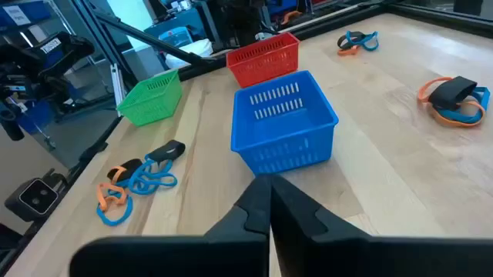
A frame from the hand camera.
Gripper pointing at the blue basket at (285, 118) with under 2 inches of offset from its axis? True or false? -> False
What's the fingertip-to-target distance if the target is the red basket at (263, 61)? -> 16.7 inches
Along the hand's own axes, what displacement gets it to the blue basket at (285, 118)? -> Right: 1.8 inches / down: 1.8 inches / forward: 10.8 inches
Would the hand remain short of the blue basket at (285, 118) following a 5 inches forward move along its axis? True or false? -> True
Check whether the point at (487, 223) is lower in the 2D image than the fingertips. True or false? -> True
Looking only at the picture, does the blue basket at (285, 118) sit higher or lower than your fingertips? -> Higher
